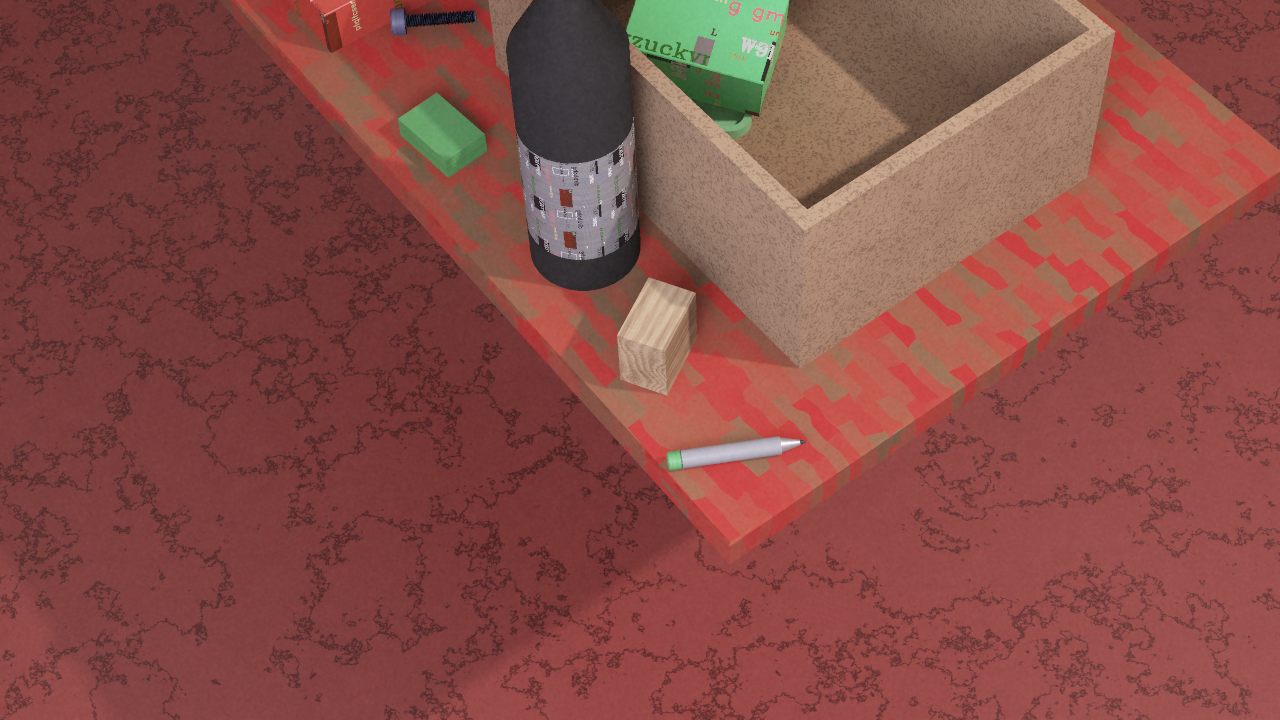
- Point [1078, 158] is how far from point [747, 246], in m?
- It's about 0.30 meters.
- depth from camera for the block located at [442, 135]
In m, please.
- It's 1.86 meters away.
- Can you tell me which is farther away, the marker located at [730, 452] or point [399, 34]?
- My answer is point [399, 34].
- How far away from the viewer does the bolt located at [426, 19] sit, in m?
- Close to 1.95 meters.
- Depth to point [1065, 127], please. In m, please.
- Estimated at 1.76 meters.
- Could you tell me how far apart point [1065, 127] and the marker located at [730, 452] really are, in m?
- Just about 0.37 meters.
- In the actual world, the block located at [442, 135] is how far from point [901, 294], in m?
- The distance is about 0.40 meters.
